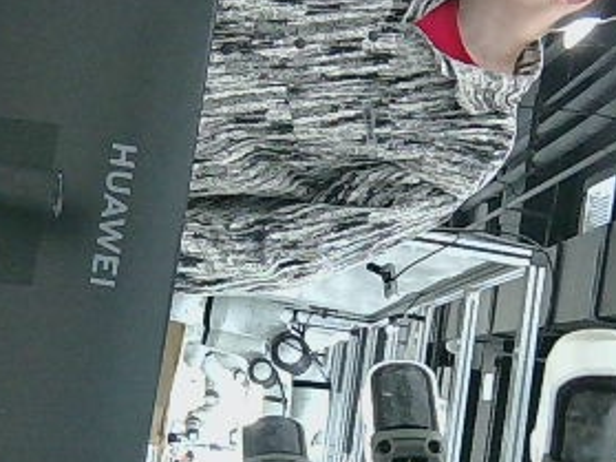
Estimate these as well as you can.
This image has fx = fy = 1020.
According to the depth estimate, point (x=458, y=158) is 1.5 m from the camera.
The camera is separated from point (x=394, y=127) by 1.5 m.
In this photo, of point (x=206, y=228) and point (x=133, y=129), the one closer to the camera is point (x=133, y=129).
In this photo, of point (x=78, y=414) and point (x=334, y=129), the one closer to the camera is point (x=78, y=414).
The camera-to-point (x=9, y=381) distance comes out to 0.7 m.
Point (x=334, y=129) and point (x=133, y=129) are 0.7 m apart.
